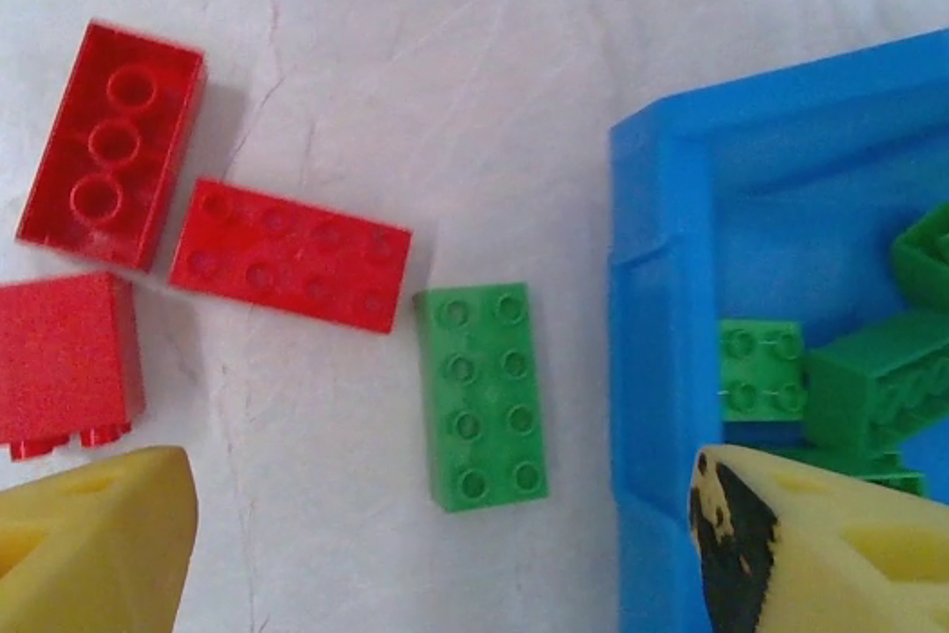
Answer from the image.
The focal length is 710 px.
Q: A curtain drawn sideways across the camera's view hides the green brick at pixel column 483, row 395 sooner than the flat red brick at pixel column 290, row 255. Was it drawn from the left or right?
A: right
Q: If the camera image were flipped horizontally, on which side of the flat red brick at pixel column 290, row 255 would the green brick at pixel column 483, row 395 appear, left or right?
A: left
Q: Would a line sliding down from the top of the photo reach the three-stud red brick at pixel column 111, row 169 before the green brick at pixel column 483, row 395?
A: yes
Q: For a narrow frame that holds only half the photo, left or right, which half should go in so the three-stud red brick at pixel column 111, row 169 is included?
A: left
